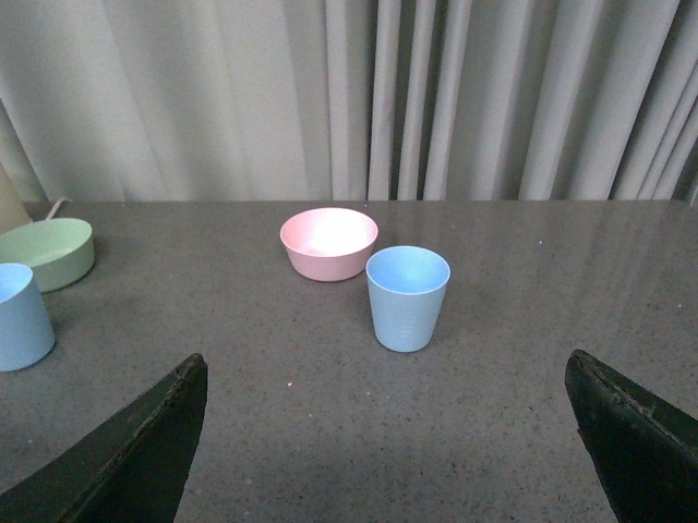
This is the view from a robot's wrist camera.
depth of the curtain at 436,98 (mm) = 613
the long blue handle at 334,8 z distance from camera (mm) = Long blue handle not found.
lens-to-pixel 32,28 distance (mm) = 586
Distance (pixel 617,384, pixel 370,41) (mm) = 593
